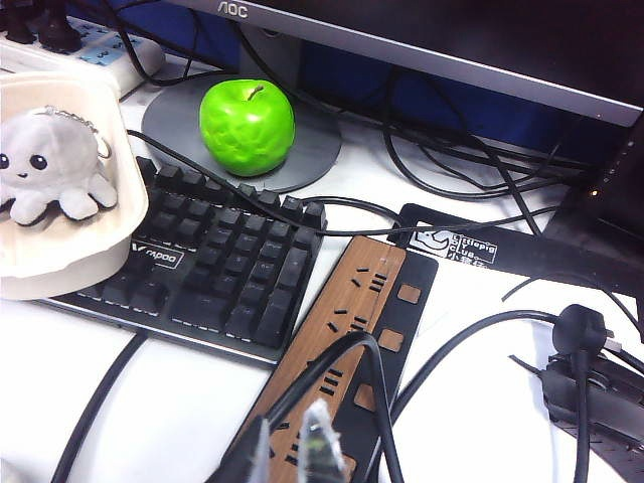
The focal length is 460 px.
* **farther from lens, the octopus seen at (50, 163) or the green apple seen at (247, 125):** the green apple
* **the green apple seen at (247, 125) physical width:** 7.8 centimetres
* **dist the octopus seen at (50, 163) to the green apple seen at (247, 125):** 14.0 centimetres
